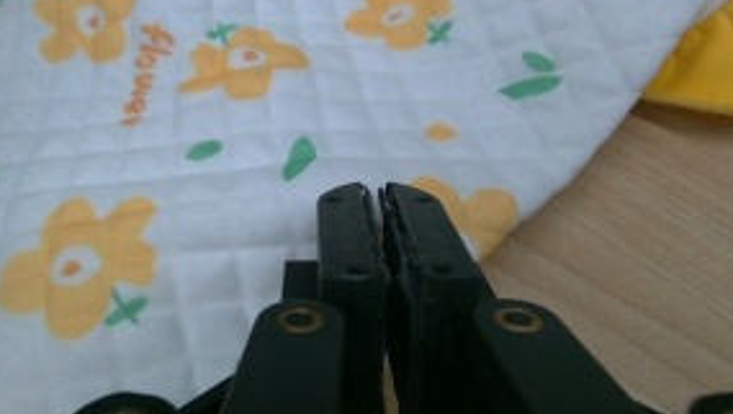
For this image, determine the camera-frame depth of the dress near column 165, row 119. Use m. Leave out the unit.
0.126
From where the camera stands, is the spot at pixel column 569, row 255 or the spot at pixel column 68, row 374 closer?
spot at pixel column 68, row 374
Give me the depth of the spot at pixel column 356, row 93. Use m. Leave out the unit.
0.132
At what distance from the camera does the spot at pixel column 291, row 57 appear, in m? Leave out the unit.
0.135
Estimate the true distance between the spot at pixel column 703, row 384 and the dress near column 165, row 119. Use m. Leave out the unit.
0.124
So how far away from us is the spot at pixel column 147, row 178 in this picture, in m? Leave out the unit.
0.117
